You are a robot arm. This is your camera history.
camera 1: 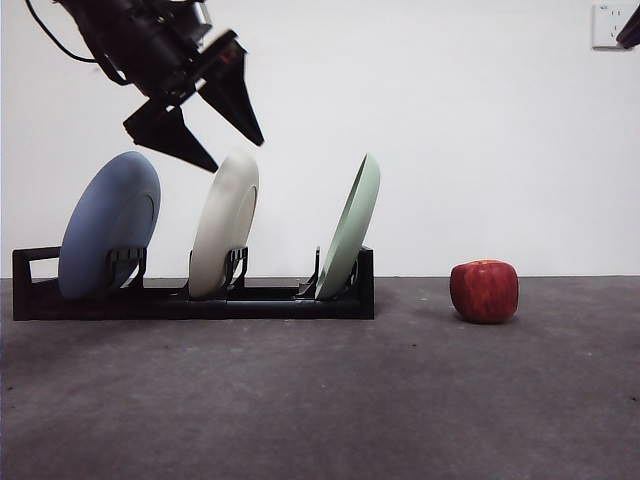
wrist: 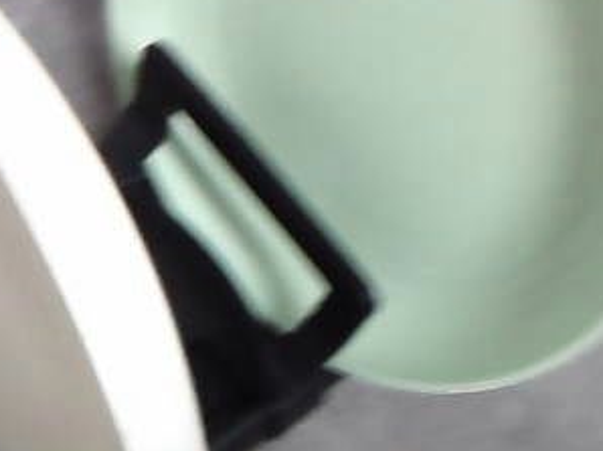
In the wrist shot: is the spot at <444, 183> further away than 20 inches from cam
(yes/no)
No.
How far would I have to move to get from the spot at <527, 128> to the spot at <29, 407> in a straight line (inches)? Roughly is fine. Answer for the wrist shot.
6
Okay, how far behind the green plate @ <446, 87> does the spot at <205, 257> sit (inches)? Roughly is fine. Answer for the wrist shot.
2
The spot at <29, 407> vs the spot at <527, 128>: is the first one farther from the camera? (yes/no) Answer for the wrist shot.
No.
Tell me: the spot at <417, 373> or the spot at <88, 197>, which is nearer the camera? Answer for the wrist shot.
spot at <88, 197>
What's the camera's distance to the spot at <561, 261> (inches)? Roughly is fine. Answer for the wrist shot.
10
